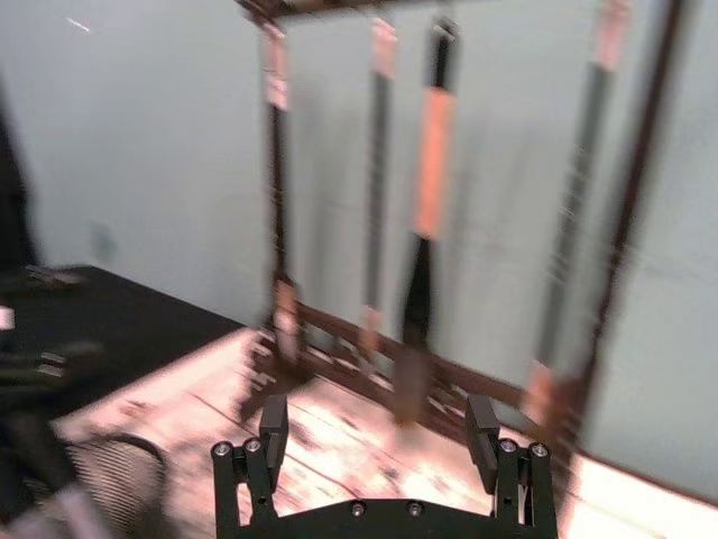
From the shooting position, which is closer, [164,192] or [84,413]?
[84,413]

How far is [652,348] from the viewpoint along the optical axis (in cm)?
33.2

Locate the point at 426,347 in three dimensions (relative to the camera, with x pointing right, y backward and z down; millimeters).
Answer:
(56, -351, 62)

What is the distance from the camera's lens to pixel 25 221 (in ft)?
2.816

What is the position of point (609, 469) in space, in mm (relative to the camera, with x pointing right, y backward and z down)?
(212, -367, 168)

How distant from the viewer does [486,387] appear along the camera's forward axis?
0.329 meters

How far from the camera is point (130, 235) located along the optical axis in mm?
898

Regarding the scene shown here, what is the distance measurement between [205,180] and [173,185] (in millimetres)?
105

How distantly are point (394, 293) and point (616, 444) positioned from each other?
24.4cm

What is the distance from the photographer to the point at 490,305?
0.416m

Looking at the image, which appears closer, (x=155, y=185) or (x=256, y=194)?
(x=256, y=194)

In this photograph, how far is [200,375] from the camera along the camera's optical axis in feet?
1.703

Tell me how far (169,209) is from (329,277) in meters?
0.387

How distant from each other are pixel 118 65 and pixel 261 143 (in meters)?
0.411

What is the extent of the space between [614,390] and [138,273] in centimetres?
87.5

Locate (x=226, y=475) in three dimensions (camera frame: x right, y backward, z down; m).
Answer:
(-0.038, -0.128, 0.060)

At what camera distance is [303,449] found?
411mm

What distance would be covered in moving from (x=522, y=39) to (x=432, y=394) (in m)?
0.292

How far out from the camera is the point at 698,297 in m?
0.308

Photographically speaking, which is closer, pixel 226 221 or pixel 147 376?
pixel 147 376

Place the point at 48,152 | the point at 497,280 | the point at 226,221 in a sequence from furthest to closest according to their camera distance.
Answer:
the point at 48,152 → the point at 226,221 → the point at 497,280

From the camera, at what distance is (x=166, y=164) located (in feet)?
2.458

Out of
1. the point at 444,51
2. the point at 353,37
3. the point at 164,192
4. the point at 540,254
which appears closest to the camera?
the point at 444,51
